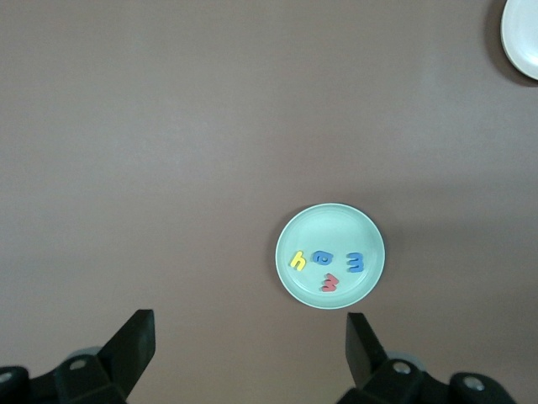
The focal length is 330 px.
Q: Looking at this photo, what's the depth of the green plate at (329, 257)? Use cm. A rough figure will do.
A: Approx. 61 centimeters.
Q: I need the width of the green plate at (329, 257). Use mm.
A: Approx. 198 millimeters.
